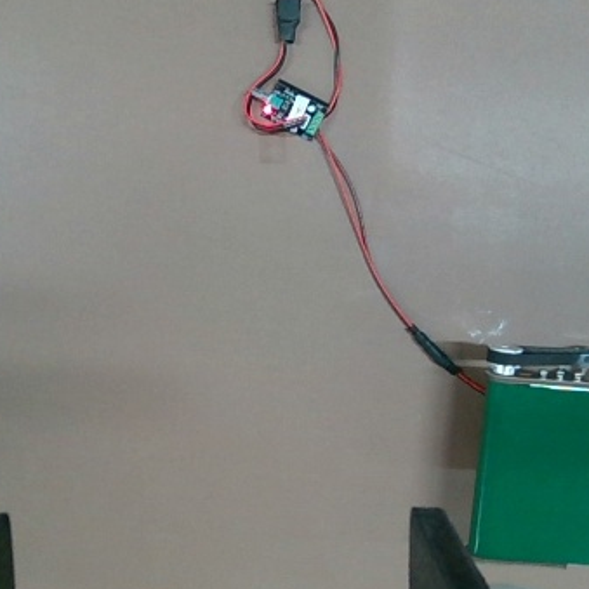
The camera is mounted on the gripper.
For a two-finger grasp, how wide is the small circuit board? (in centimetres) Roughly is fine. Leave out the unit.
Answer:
5
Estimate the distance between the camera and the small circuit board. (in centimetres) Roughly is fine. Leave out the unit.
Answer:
57
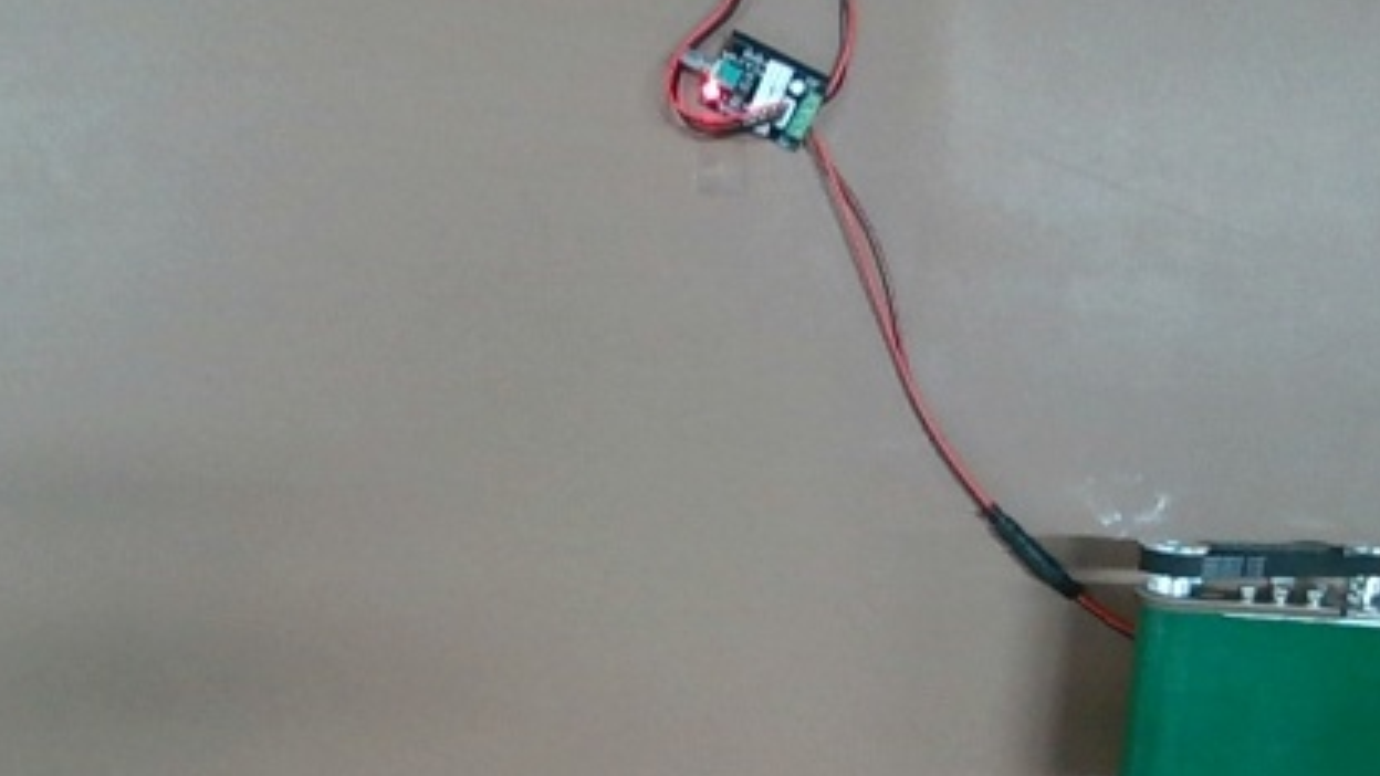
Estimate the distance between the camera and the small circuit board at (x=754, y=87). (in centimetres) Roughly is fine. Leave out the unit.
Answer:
56
